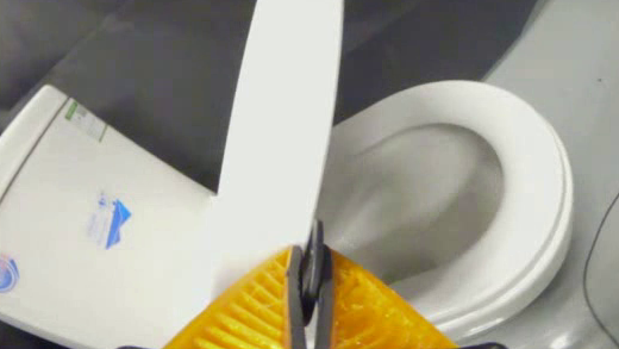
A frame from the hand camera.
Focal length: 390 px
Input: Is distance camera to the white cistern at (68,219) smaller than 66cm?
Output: Yes.
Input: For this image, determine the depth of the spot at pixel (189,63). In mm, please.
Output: 651mm.
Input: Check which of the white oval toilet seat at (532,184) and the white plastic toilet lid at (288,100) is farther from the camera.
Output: The white oval toilet seat.
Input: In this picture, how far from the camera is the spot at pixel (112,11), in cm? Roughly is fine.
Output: 55cm.
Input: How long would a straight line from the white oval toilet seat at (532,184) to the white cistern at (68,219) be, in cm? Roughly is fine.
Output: 46cm.
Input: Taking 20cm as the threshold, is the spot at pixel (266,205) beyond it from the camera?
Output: No.
